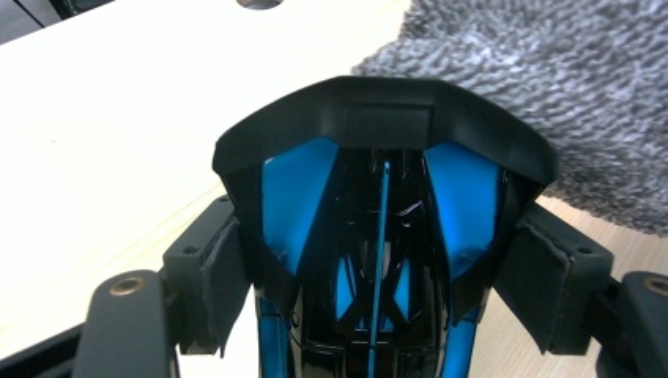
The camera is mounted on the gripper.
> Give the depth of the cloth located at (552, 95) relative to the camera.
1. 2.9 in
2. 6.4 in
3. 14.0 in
1.
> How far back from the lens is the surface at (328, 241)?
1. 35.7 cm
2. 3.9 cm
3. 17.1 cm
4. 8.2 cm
4.
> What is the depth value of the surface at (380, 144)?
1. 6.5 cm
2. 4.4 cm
1.
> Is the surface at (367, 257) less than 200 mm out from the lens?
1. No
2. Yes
2.
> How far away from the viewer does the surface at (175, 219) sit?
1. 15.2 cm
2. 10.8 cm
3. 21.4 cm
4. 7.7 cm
3.
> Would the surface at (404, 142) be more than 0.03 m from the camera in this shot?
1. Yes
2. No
1.
